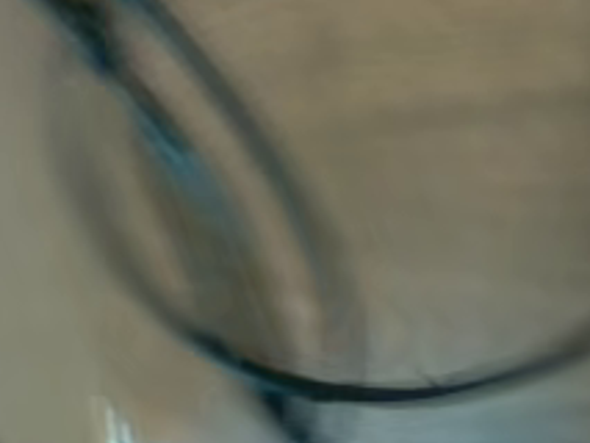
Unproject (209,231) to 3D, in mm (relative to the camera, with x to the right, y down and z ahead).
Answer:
(-50, 7, 578)

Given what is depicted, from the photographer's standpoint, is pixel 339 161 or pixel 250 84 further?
pixel 250 84

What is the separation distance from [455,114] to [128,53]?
33.9cm

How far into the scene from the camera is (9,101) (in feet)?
2.821

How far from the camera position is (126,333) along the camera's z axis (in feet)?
2.590

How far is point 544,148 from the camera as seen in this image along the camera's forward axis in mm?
303

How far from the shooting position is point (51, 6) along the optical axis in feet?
2.491

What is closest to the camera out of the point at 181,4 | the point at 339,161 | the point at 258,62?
the point at 339,161

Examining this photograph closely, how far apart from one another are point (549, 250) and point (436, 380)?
0.339 feet

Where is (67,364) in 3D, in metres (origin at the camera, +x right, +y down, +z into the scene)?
(-0.208, 0.136, 0.885)

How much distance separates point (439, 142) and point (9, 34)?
1.976ft

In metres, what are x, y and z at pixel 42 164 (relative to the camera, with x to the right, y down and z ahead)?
(-0.221, -0.049, 0.873)

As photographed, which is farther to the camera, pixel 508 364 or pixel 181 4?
pixel 181 4

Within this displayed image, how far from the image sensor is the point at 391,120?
0.379 m

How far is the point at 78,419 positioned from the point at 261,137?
0.502 meters

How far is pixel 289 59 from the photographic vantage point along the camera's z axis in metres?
0.444

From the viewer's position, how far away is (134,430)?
835 millimetres

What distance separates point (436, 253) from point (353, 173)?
65mm

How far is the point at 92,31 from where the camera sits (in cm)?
68.5

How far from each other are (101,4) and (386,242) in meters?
0.341

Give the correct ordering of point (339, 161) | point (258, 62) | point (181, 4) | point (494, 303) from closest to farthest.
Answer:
point (494, 303) → point (339, 161) → point (258, 62) → point (181, 4)

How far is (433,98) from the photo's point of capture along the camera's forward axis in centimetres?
35.1
